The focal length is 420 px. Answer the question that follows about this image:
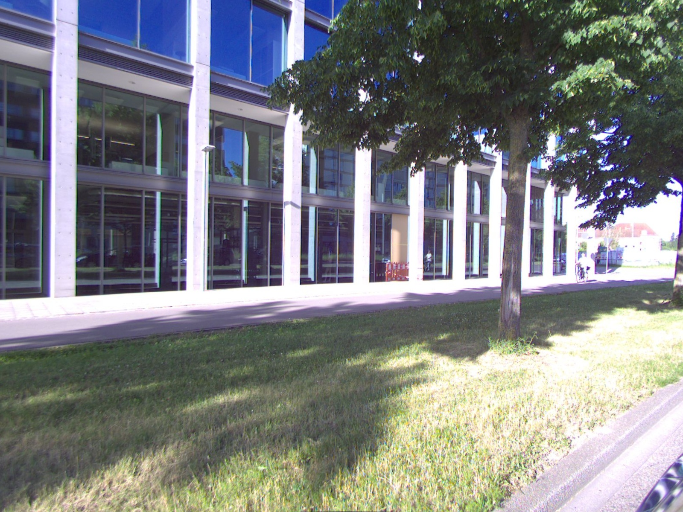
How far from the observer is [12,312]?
9.17m

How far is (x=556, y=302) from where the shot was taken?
489 inches

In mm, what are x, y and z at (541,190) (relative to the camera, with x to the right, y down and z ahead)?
(15911, -4994, 33368)

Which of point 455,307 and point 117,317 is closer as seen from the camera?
point 117,317

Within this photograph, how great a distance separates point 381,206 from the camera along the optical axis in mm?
21975

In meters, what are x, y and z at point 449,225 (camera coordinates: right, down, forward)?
(6.67, -1.78, 25.93)

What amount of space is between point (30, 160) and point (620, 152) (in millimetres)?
18000

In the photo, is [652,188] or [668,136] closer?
[668,136]

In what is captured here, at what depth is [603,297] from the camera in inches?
567

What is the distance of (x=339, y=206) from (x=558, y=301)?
10834mm

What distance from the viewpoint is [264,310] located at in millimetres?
10324

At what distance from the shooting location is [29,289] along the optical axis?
47.0 ft

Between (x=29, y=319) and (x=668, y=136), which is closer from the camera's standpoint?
(x=29, y=319)

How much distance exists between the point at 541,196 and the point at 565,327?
28054mm

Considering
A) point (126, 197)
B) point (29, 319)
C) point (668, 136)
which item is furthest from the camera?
point (126, 197)

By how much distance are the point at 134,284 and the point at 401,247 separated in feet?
43.4

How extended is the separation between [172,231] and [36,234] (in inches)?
187

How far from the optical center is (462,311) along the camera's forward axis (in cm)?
1013

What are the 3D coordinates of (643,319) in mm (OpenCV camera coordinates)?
(6486, 1315, 9004)

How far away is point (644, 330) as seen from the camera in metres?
7.77

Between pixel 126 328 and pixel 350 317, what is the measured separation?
15.1ft

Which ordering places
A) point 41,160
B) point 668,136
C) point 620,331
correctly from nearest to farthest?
point 620,331, point 668,136, point 41,160

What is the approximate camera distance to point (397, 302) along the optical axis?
1227 centimetres
